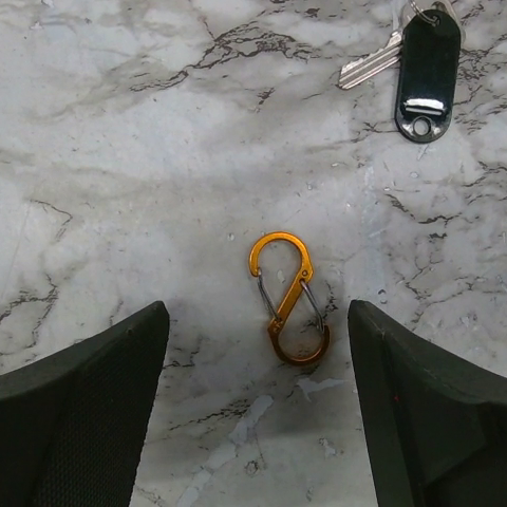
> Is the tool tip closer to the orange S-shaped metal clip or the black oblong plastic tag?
orange S-shaped metal clip
